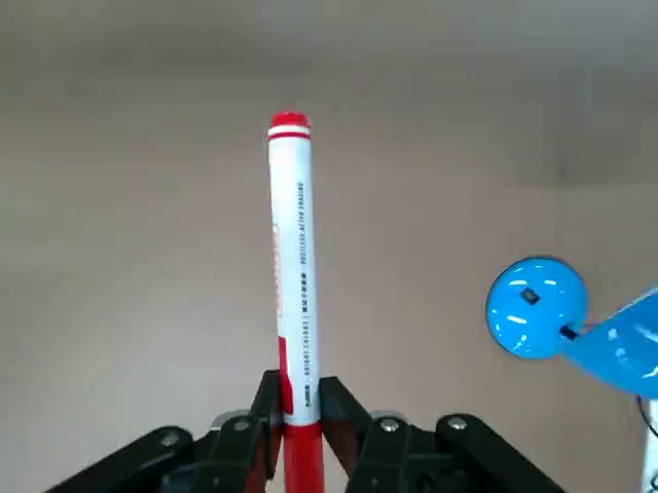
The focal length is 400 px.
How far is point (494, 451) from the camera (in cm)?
9.4
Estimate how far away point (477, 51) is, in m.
0.505
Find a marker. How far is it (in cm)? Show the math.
Position in the image: (289, 134)
Opposite edges: (277, 303), (315, 301)
Span in the image = sqrt((315 - 277)^2 + (303 - 301)^2) = 38 px
Real span: about 1.3 cm
Distance = focal length * real span / span in the image = 400 * 1.3 / 38 = 13.7 cm
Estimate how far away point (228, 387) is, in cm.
54.3
